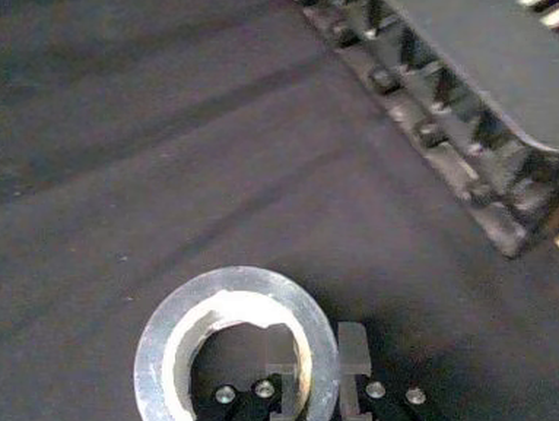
[INFO] the surface at (425, 111) camera distance: 22.6 cm
[INFO] dist the surface at (498, 135) to the surface at (425, 111): 3.3 cm
[INFO] greater camera distance (the surface at (480, 86), the surface at (480, 262)): the surface at (480, 262)
[INFO] the surface at (136, 205) depth: 23.7 cm
[INFO] camera-to-surface at (280, 263) distance: 22.0 cm
[INFO] Euclidean distance the surface at (480, 262) to the surface at (280, 263): 7.4 cm
[INFO] the surface at (480, 86) ↔ the surface at (136, 205) distance: 14.7 cm
